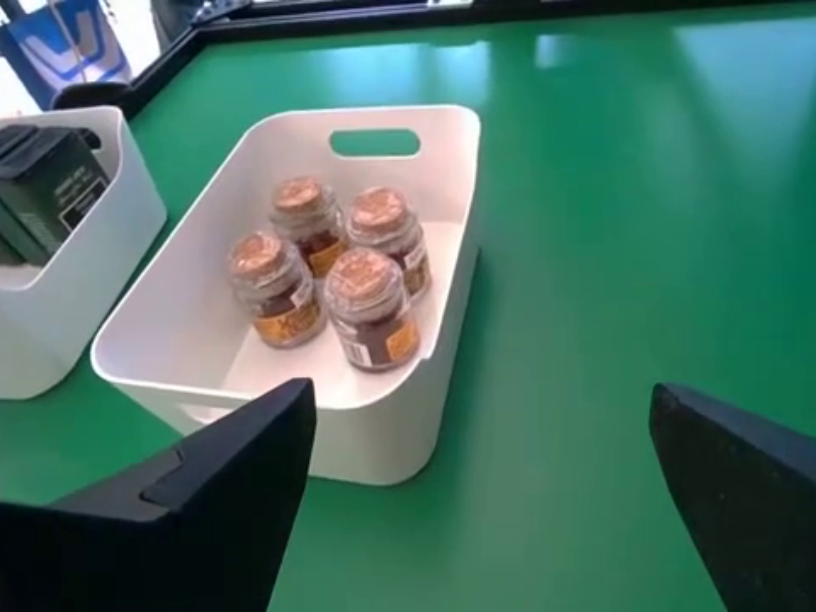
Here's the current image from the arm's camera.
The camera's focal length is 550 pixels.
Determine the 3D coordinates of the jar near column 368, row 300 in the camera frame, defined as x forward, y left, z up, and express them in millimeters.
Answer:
253, 24, 5
